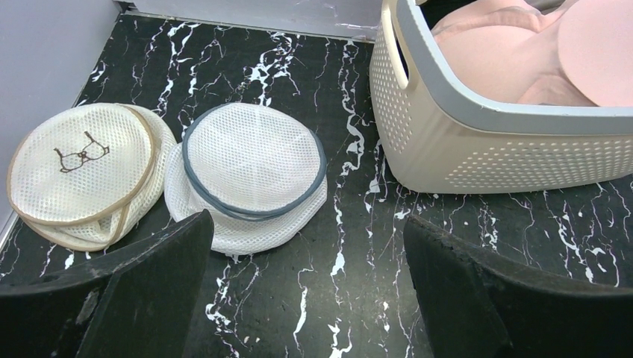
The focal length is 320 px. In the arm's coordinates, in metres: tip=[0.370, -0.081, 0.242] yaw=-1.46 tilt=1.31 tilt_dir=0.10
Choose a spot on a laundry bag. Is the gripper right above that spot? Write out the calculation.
Laundry bag: pixel (86, 168)
Spot straight below the gripper: (297, 287)
Gap right in the image ≈ -0.252 m
Gap up in the image ≈ 0.127 m
Image right, in the arm's axes = (cos(yaw), sin(yaw)) = (cos(-1.46), sin(-1.46)) = (0.111, -0.994)
Image up, in the arm's axes = (-sin(yaw), cos(yaw)) = (0.994, 0.111)
Move = gap right × image right + gap up × image up = -0.252 × (0.111, -0.994) + 0.127 × (0.994, 0.111) = (0.098, 0.265) m
Target = tip + move = (0.370, -0.081) + (0.098, 0.265) = (0.468, 0.184) m
Distance to move = √(0.098² + 0.265²) = 0.283 m
Lined up (within 0.02 m)? 0.283 ≥ 0.02, so no
